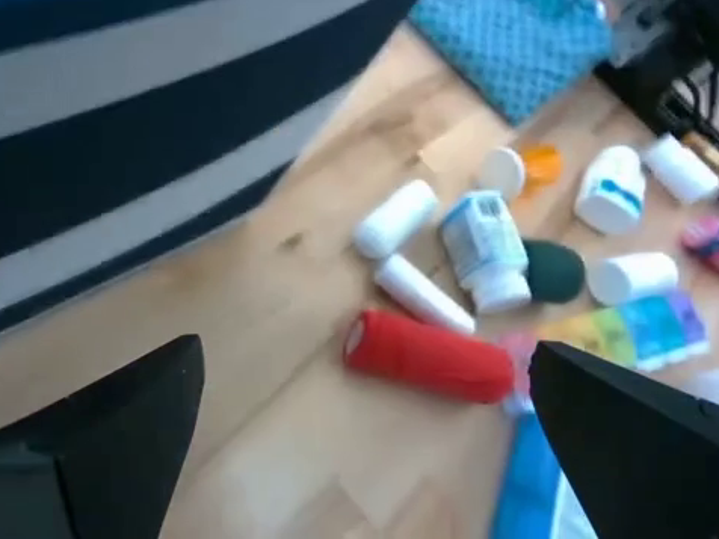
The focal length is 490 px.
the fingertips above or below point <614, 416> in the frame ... above
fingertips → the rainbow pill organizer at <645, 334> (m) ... 0.362
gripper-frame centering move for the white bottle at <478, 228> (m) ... 0.100 right, 0.035 down
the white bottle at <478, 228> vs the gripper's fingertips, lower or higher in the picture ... higher
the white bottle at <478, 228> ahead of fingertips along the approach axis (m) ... 0.243
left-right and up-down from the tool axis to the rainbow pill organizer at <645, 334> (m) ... 0.240 right, 0.120 down
